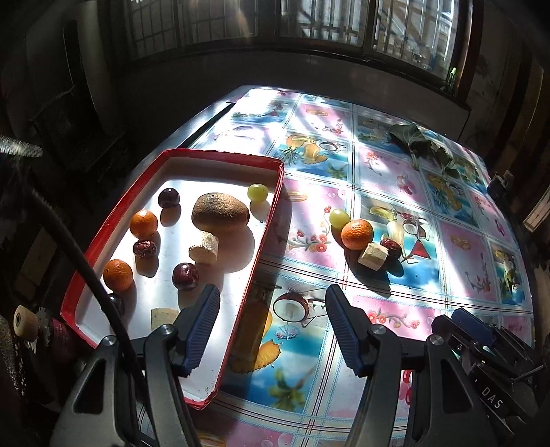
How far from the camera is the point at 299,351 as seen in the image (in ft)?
0.550

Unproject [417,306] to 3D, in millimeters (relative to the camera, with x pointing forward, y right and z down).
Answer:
(188, 163, 83)

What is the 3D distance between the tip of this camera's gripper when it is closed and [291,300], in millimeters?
75

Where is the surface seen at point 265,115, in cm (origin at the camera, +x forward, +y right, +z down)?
(44.0, -1.7, -27.4)

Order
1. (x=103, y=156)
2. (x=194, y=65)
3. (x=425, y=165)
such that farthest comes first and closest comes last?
(x=194, y=65)
(x=103, y=156)
(x=425, y=165)

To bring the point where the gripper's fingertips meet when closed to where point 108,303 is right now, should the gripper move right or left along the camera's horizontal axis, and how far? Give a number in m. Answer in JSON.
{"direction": "left", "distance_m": 0.056}

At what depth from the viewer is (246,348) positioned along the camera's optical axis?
6.65 inches

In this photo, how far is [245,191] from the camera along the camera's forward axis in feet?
0.917

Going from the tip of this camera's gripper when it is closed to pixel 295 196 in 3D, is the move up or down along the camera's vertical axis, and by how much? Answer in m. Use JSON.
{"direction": "up", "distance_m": 0.083}

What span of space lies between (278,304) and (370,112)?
533mm

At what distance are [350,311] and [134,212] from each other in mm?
292

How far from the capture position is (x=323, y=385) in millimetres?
147

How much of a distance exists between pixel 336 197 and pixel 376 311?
16.0 centimetres

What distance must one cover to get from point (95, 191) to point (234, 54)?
118.5cm

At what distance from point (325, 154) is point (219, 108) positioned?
31.2 cm

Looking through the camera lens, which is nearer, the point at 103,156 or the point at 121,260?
the point at 121,260

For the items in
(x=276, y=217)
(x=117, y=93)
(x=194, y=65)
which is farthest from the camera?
(x=117, y=93)

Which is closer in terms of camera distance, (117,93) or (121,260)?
(121,260)

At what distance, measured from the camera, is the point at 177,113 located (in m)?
1.335

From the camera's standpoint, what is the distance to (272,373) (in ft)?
0.510

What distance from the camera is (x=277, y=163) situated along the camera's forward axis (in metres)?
0.279

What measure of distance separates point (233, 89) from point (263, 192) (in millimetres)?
1297

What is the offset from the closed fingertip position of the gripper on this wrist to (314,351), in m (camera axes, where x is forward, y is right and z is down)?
(0.037, 0.038, 0.073)

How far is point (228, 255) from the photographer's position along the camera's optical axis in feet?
0.729

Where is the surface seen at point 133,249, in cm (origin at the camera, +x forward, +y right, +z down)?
(20.4, -15.9, 1.9)

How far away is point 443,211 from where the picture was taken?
27.4 cm

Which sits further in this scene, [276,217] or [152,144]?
[152,144]
